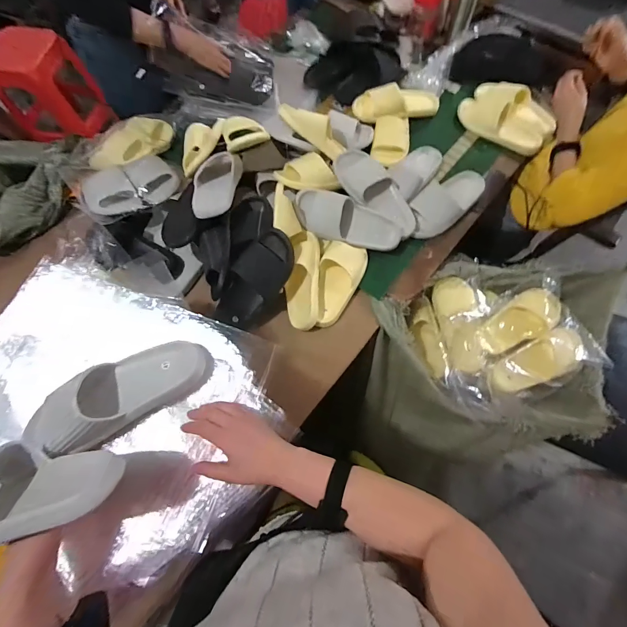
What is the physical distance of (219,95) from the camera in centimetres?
108.6

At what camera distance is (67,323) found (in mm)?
565

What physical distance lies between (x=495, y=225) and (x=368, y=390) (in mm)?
715

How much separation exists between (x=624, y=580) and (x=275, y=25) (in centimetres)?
262.1

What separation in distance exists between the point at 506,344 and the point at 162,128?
1.150 meters

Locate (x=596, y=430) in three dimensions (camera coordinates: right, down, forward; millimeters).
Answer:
(640, 265, 787)

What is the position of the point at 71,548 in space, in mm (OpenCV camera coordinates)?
(-322, 312, 463)

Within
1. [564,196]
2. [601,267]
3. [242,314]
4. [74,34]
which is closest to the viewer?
[242,314]

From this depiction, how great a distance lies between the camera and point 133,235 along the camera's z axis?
35.97 inches

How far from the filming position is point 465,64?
3.880 ft

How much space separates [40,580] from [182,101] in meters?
1.185

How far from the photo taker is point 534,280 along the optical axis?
0.896m

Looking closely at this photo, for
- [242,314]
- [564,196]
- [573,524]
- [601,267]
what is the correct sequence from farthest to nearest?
[601,267] → [573,524] → [564,196] → [242,314]

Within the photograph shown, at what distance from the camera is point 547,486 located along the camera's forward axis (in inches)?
53.04

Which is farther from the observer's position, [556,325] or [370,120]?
[370,120]

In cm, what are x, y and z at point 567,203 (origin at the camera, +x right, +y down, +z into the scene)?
(66.5, -28.9, 91.0)

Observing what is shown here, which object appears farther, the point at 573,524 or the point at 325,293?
the point at 573,524

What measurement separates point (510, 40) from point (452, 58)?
0.191m

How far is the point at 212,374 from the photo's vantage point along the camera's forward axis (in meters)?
0.533

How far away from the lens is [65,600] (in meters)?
0.407

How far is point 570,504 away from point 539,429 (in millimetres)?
780

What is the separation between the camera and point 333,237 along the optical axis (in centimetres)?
85.8

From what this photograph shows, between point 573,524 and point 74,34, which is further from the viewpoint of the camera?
point 573,524
